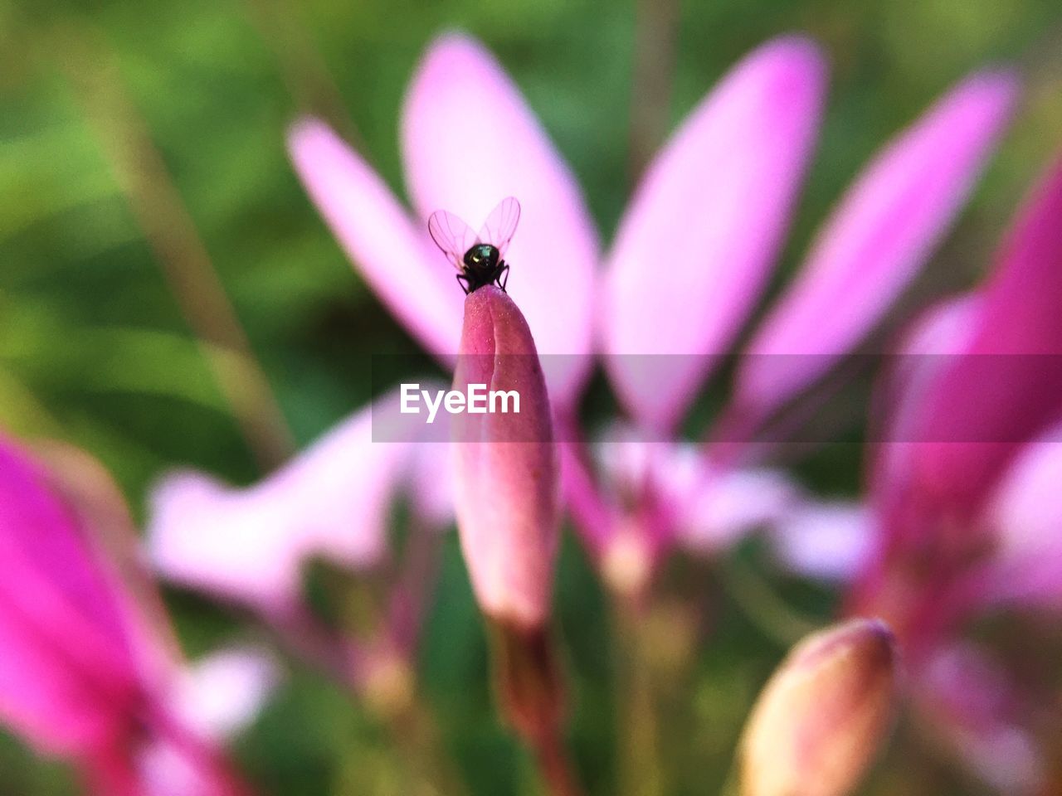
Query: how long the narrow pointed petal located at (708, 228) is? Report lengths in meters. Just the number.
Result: 0.02
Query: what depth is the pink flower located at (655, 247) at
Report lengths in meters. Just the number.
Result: 0.08
